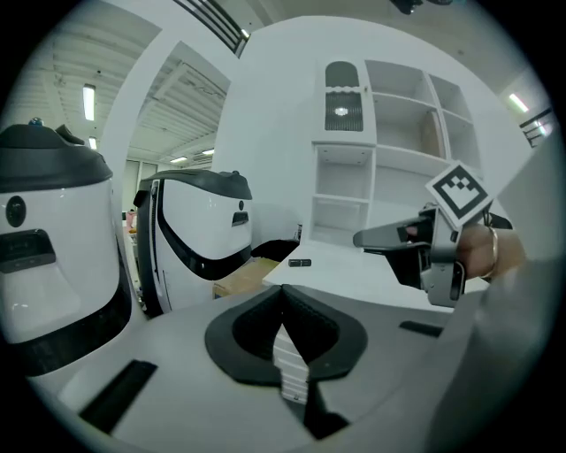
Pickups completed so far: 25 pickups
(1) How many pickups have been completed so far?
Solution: 25 pickups
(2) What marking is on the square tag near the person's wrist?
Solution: A black and white blocky pattern
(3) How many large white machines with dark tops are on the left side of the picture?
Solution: There are two large white machines with dark tops.
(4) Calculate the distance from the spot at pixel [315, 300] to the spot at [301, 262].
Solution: 339 millimetres
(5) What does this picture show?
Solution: A fisheye view from a gripper shows a white room with two large white and black machines, a white shelf unit and a hand near another gripper with a square marker.
